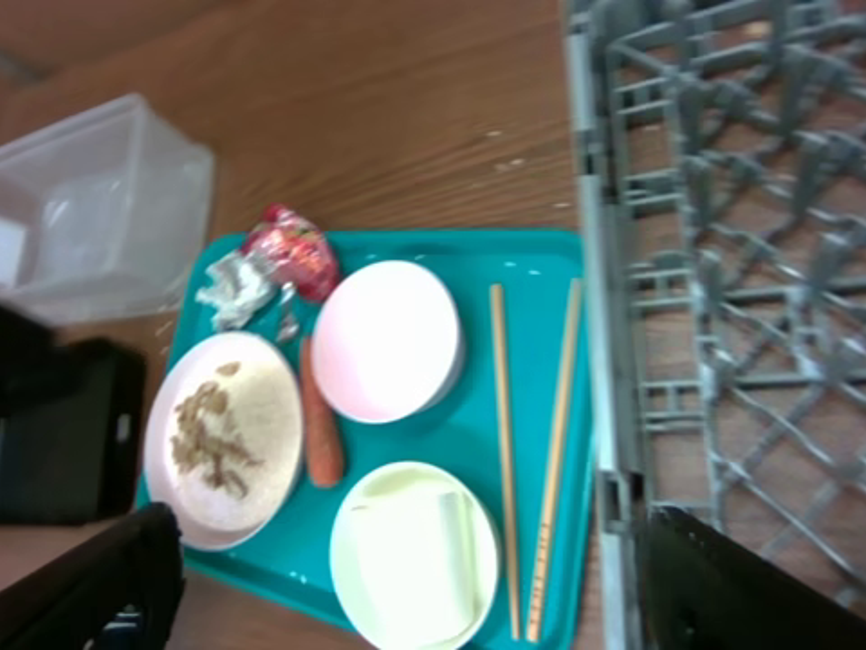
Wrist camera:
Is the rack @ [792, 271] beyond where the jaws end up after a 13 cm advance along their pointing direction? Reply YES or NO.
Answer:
YES
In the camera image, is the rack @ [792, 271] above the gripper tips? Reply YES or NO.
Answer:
YES
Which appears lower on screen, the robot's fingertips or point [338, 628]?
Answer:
point [338, 628]
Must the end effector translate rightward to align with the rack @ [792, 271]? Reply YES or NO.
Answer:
YES
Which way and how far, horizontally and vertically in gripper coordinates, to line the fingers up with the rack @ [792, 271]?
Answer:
22.5 cm to the right, 4.4 cm down
